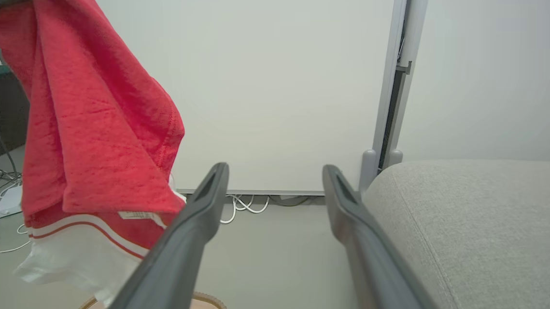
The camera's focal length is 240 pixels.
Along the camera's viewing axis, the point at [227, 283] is 620 mm out.
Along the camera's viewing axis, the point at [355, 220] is 75 mm out.
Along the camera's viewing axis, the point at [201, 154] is 810 mm out.
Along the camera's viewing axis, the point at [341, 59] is 636 mm out.
